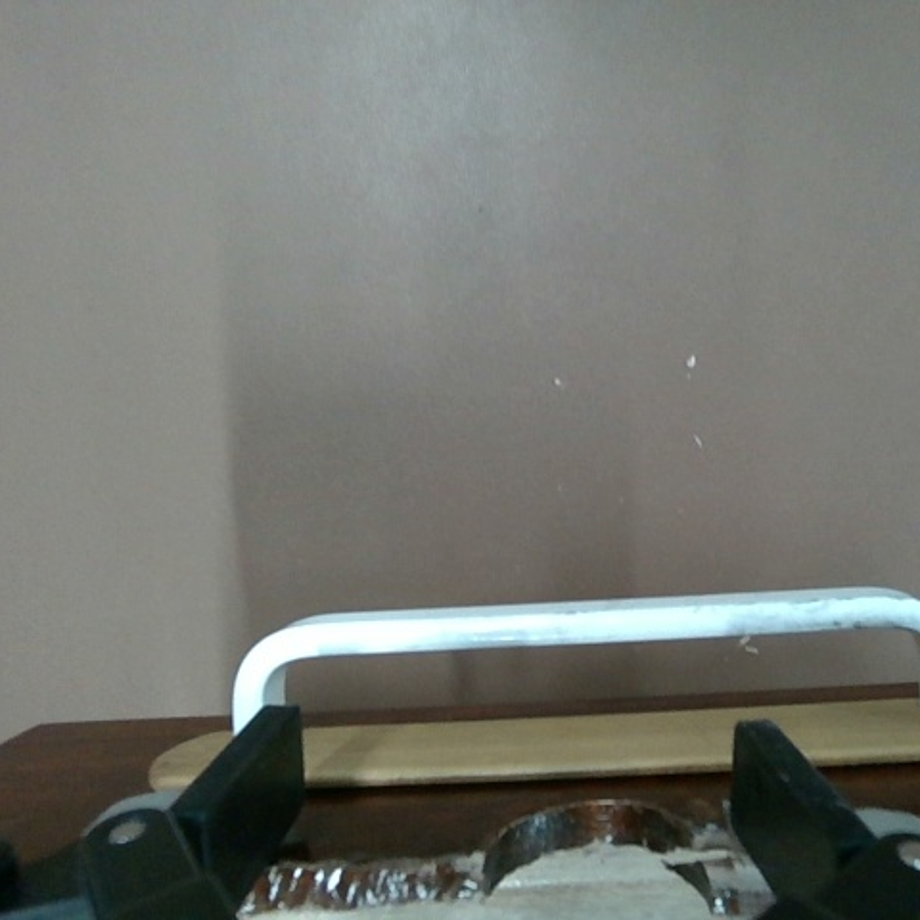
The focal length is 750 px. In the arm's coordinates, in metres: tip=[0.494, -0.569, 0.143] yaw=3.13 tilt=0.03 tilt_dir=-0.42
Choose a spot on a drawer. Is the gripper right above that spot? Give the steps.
Drawer: at (600, 736)
Spot straight below the gripper: (555, 587)
Offset right in the picture ≈ 0.018 m
Offset up in the picture ≈ -0.005 m
Picture right, in the arm's axes = (cos(yaw), sin(yaw)) = (cos(3.13), sin(3.13)) = (-1.000, 0.012)
Picture up, in the arm's axes = (-sin(yaw), cos(yaw)) = (-0.012, -1.000)
Move = offset right · picture right + offset up · picture up = 0.018 · (-1.000, 0.012) + (-0.005) · (-0.012, -1.000) = (-0.018, 0.005) m
Goal = tip + move = (0.494, -0.569) + (-0.018, 0.005) = (0.476, -0.564) m
Length of the move = √((-0.018)² + 0.005²) = 0.019 m
Lined up (within 0.02 m)? 0.019 < 0.02, so yes
